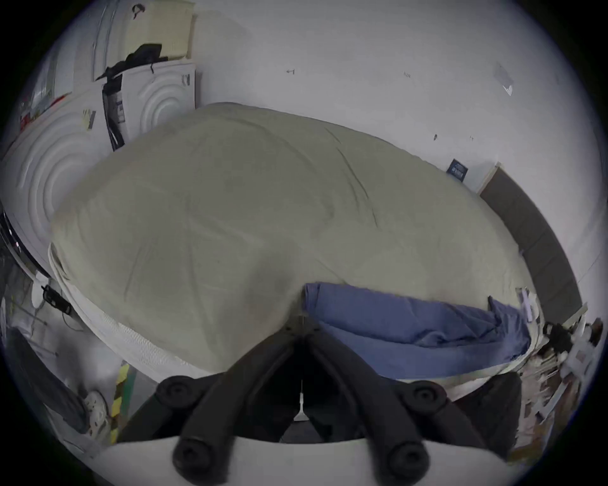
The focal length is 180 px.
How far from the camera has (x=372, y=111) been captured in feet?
2.713

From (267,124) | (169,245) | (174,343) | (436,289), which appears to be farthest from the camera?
(267,124)

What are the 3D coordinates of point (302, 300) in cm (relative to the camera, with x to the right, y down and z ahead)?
(-0.2, 7.1, 21.5)

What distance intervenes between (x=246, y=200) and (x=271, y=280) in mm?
157

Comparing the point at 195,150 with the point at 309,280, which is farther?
the point at 195,150

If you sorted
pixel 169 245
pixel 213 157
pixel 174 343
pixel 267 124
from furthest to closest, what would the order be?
pixel 267 124, pixel 213 157, pixel 169 245, pixel 174 343

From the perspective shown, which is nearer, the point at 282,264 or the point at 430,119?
the point at 282,264

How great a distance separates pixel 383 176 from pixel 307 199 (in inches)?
12.34

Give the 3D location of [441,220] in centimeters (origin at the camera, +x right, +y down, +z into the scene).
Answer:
(40.6, -6.9, 43.0)

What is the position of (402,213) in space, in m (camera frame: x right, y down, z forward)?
(0.237, -0.074, 0.386)

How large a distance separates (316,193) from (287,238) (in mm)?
135

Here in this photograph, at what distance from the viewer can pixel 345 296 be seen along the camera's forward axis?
222 millimetres

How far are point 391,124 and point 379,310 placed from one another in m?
1.128

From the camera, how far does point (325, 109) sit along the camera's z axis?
87.2 cm

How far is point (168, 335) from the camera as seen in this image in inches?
5.94

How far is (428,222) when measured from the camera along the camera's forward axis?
15.70 inches

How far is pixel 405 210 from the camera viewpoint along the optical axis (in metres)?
0.398

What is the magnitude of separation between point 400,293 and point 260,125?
694mm

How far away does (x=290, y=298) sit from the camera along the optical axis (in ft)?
0.701

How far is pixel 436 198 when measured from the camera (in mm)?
530

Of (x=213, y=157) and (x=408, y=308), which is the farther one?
(x=213, y=157)

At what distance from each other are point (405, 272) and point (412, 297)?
0.046 meters

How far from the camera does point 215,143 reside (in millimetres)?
422
